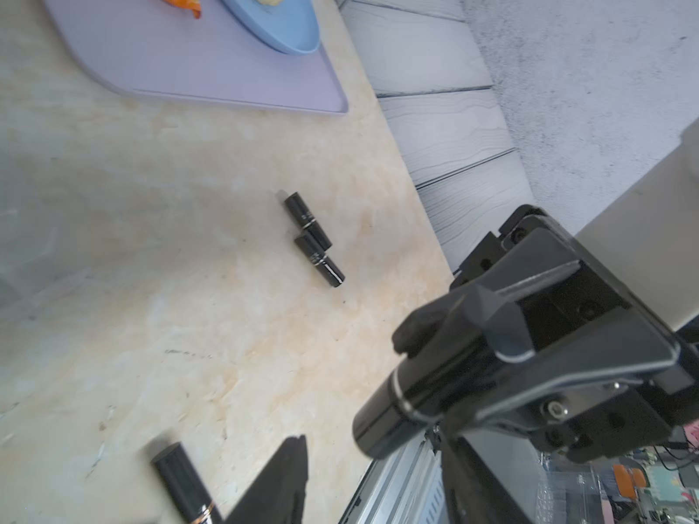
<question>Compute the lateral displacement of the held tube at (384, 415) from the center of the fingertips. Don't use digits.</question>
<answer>right: six millimetres</answer>
